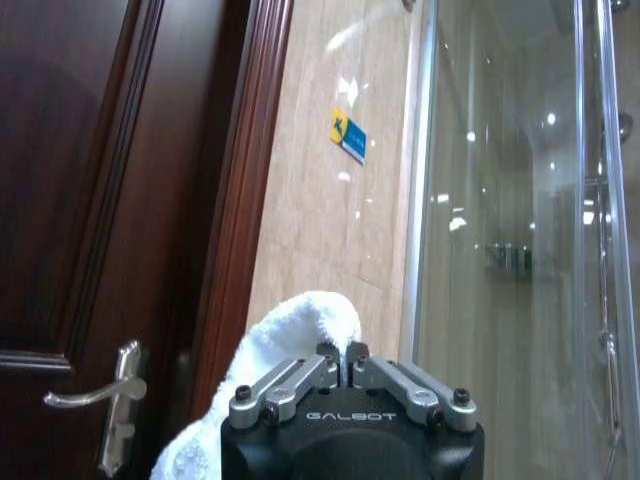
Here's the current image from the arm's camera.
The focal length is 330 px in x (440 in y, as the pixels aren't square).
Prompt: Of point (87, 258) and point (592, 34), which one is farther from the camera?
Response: point (592, 34)

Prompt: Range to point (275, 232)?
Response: 60.3cm

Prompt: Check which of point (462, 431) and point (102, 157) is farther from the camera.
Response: point (102, 157)

